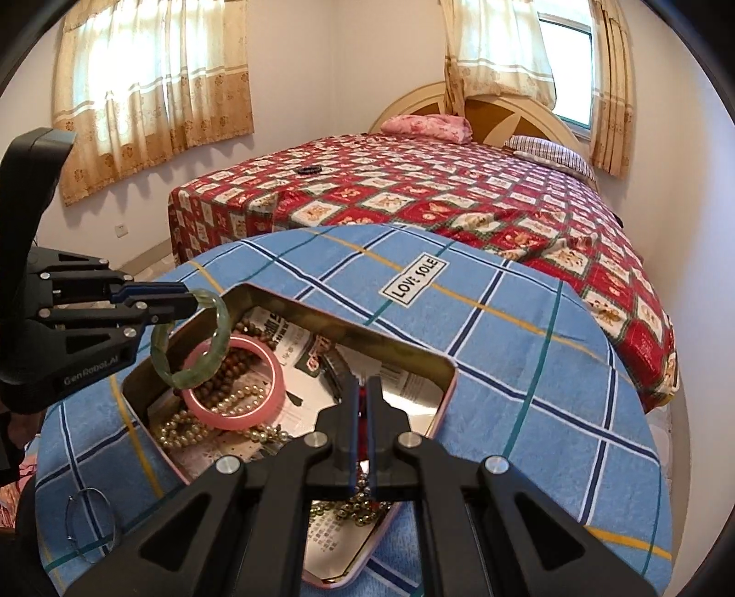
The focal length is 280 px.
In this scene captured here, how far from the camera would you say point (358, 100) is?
2.025m

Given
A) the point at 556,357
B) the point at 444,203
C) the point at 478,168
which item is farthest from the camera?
the point at 478,168

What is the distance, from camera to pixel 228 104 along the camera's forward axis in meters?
1.422

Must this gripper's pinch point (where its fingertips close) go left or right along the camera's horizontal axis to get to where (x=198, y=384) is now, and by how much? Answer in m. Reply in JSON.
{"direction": "left", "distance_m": 0.102}

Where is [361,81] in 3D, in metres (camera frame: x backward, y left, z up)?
(-1.891, -0.026, 2.079)

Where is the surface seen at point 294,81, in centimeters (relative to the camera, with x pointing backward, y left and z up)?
(-175.9, 54.6, 198.8)

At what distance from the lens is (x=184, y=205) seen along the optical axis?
0.832 meters

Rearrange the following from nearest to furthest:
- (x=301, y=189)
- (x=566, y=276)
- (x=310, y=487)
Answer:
(x=310, y=487)
(x=566, y=276)
(x=301, y=189)

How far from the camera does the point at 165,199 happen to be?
147.7 cm

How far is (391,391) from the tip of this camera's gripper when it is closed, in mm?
75

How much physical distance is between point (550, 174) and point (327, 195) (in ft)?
4.058

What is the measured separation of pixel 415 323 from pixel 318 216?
0.332 metres

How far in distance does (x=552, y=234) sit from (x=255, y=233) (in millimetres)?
644

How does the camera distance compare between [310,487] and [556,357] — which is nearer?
[310,487]

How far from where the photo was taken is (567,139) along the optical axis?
1.245m

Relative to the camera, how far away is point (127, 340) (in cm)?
10.0

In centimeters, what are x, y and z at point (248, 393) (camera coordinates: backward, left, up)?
(-19.8, 8.4, -6.2)

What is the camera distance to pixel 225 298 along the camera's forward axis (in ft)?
0.740

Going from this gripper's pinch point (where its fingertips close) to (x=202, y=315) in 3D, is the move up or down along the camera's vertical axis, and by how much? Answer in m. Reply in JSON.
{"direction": "up", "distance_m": 0.034}

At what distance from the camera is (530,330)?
22.8 centimetres

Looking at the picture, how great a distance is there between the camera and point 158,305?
13.8 cm

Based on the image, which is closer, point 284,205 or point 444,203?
point 444,203

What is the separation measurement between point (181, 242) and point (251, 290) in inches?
43.70

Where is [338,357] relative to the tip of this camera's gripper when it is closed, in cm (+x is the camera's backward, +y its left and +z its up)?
(-7.3, 1.6, 0.4)

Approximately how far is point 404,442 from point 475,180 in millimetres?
845

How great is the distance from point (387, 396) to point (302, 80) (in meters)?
2.697

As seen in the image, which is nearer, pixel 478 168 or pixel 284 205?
pixel 284 205
